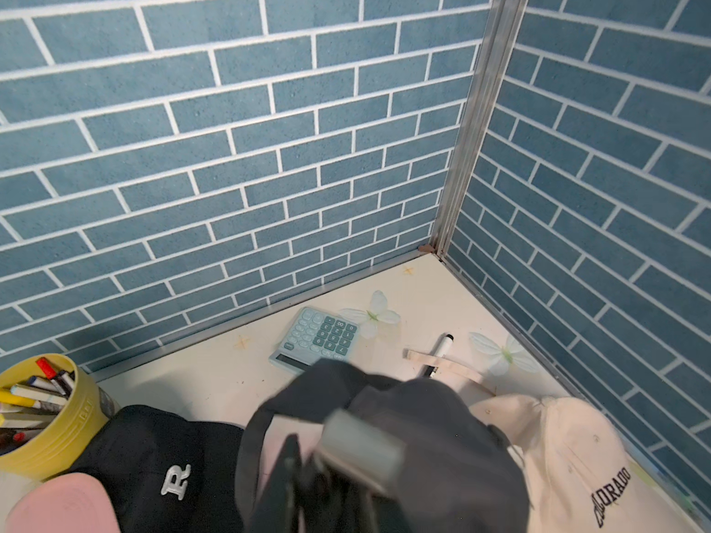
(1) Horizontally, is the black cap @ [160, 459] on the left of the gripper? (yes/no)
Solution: yes
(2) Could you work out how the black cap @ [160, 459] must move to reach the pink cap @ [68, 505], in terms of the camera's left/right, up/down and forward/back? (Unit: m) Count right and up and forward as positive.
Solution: (-0.088, -0.030, -0.031)
